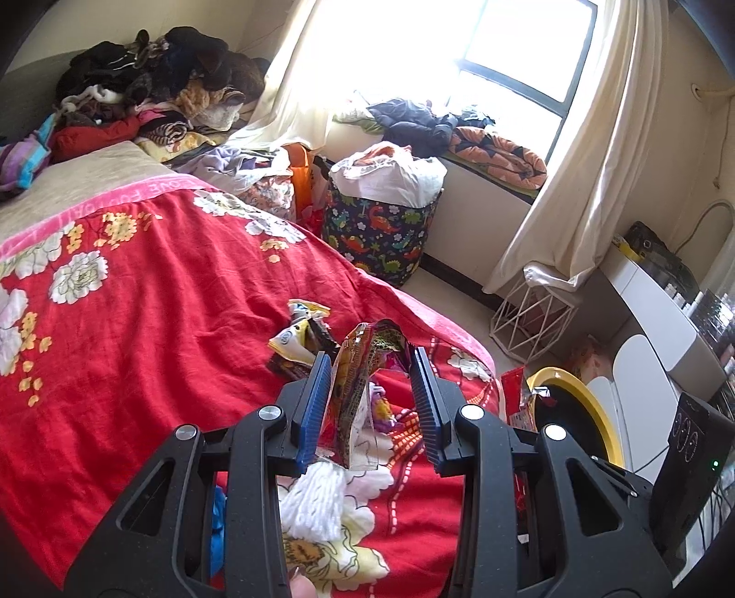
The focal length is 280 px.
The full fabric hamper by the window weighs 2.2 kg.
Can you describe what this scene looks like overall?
This is a cluttered, sunlit bedroom with a red floral cover on the bed and heaps of clothes in the background. A black two-jawed gripper is in the foreground by some crinkled wrappers, and a full hamper stands near a window with pale curtains.

camera to the point at (x=354, y=391) distance pls
The estimated depth of the point at (x=354, y=391) from the camera is 0.110m.

Find the distance between the dinosaur-print hamper at (x=381, y=226) and the camera.
Along the camera's viewing axis, the dinosaur-print hamper at (x=381, y=226) is 1.155m out.

I'm wondering how far the red flowered bedspread at (x=152, y=331) is from the dinosaur-print hamper at (x=381, y=226).
Measured point to point, the dinosaur-print hamper at (x=381, y=226) and the red flowered bedspread at (x=152, y=331) are 1.026m apart.

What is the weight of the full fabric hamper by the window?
It weighs 2.2 kg.

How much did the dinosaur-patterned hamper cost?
I can't tell the hamper's price from the photo.

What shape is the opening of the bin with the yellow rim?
The opening of the bin is round.

